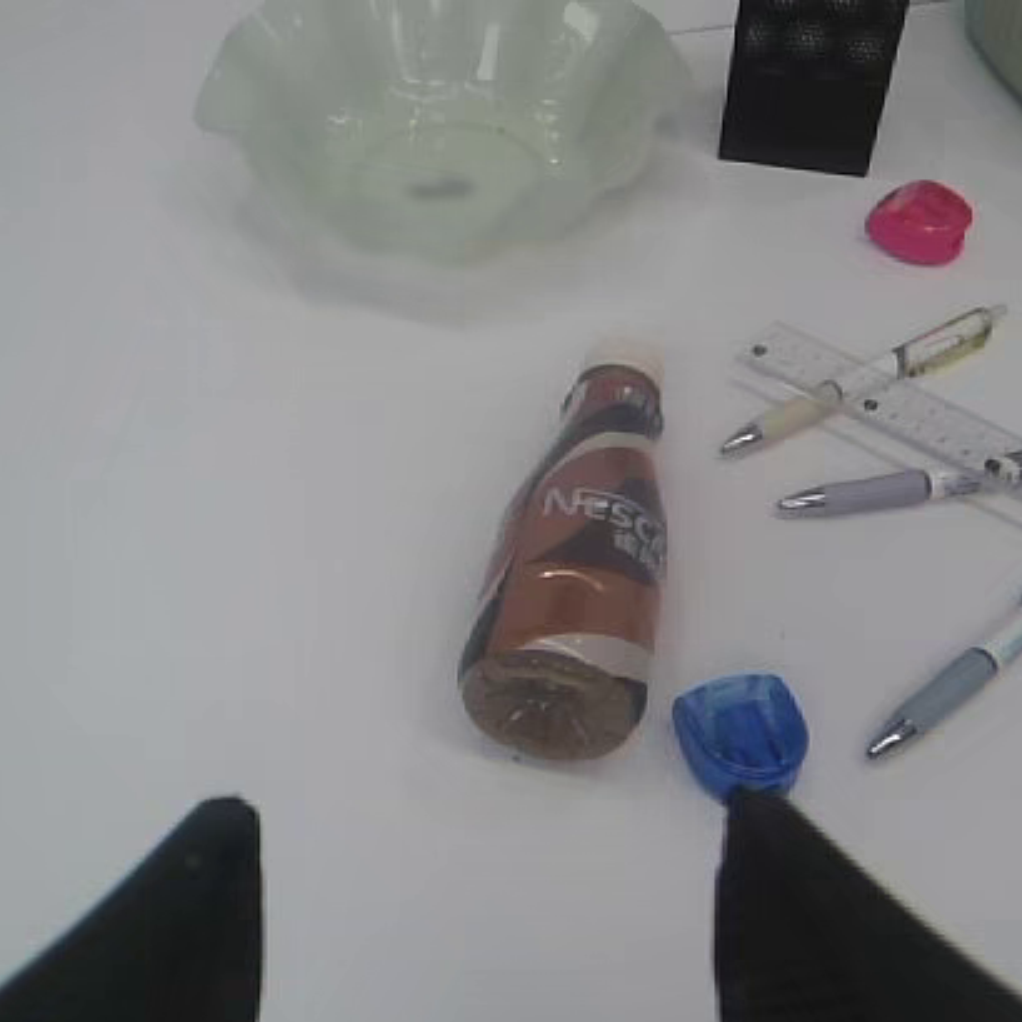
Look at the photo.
How wide is the coffee @ (570, 563) where the fingers would close on it, in m? Answer: 0.054 m.
Quick one: depth of the coffee @ (570, 563), in m? Answer: 0.374 m.
